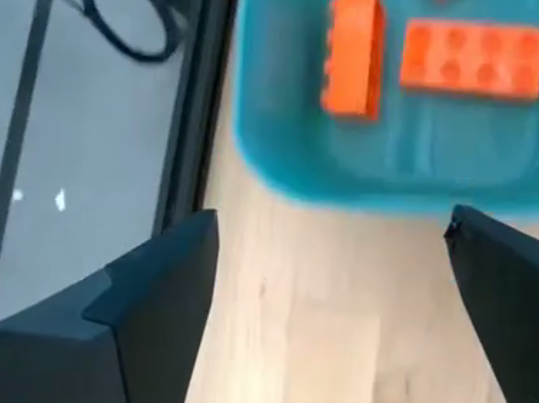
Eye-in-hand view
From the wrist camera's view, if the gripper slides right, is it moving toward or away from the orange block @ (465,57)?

toward

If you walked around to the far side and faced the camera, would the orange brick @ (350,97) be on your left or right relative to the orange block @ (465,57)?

right

